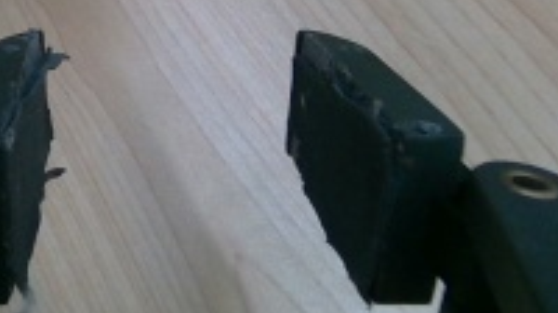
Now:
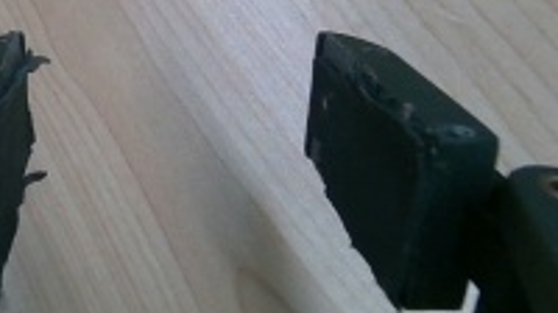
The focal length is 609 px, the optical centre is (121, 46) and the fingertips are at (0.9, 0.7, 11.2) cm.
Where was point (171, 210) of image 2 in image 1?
[174, 201]
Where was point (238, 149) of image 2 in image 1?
[236, 148]
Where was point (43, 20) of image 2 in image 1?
[56, 28]
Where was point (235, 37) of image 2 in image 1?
[234, 49]
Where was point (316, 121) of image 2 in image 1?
[295, 119]
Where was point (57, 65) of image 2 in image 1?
[69, 68]
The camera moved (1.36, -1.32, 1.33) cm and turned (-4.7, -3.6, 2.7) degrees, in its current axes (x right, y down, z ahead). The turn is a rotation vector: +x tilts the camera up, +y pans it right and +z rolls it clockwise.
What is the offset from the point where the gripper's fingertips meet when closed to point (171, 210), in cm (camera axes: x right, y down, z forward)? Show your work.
In image 1: (174, 201)
Lens distortion: small
With the camera's turn undone = (174, 201) rotated by (4.7, 3.6, -2.7) degrees = (218, 146)
Parallax in y = 146 - 210 = -64 px
Pixels from centre = 146 - 46 = 100 px
Depth = (focal length · move down - pixels from centre · move ahead) / parallax = (609 · (-1.32) - 100 · 1.33) / (-64) = (-803.88 - 133) / (-64) = -936.88 / (-64) = 14.6 cm
Right of the camera = (x - centre x) · depth / focal length = (171 - 121) · 14.6 / 609 = 1.2 cm
Down from the camera = (y - centre y) · depth / focal length = (210 - 46) · 14.6 / 609 = 3.9 cm
Offset = (right, down, depth) - fingertips = (1.2, 3.9, 14.6) - (0.9, 0.7, 11.2) = (0.3, 3.2, 3.4) cm
Between the fingers? no
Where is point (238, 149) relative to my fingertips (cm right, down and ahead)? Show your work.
In image 1: (236, 148)
Lens distortion: small
With the camera's turn undone = (236, 148) rotated by (4.7, 3.6, -2.7) degrees = (278, 92)
Parallax in y = 92 - 149 = -57 px
Pixels from centre = 92 - 46 = 46 px
Depth = (focal length · move down - pixels from centre · move ahead) / parallax = (609 · (-1.32) - 46 · 1.33) / (-57) = (-803.88 - 61.18) / (-57) = -865.06 / (-57) = 15.2 cm
Right of the camera = (x - centre x) · depth / focal length = (238 - 121) · 15.2 / 609 = 2.9 cm
Down from the camera = (y - centre y) · depth / focal length = (149 - 46) · 15.2 / 609 = 2.6 cm
Offset = (right, down, depth) - fingertips = (2.9, 2.6, 15.2) - (0.9, 0.7, 11.2) = (2.0, 1.9, 4.0) cm
Between the fingers? no
